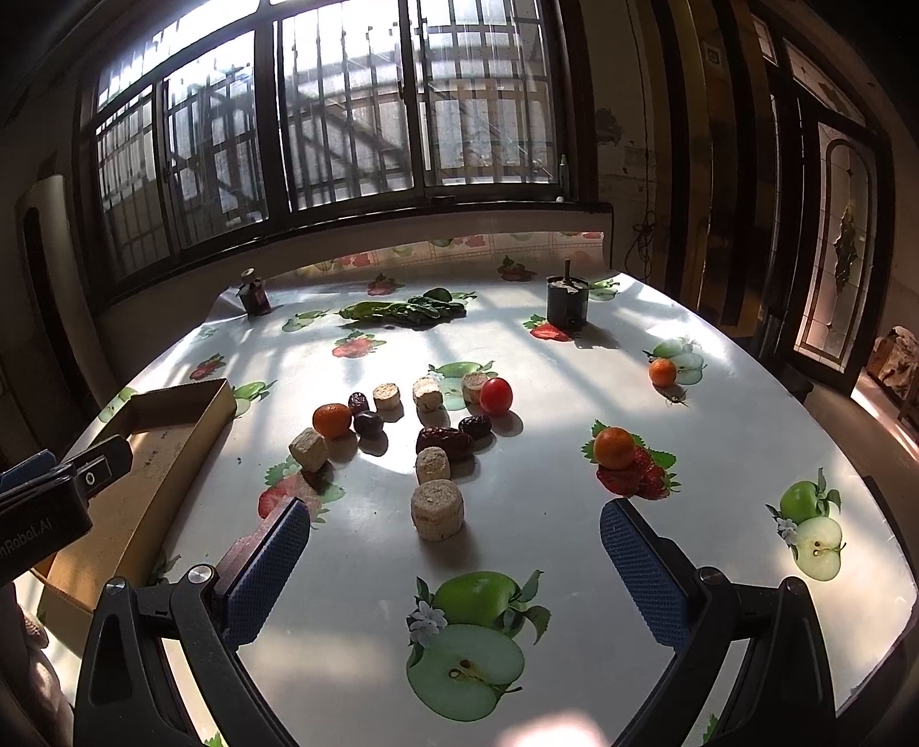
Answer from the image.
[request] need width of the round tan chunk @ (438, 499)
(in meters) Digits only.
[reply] 0.032
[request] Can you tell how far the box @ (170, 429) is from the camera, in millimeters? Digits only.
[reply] 327
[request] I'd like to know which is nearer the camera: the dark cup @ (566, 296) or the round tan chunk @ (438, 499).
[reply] round tan chunk
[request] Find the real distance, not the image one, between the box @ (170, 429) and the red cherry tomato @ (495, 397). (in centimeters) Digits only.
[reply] 38.5
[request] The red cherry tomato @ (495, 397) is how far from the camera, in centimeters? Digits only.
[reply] 30.1
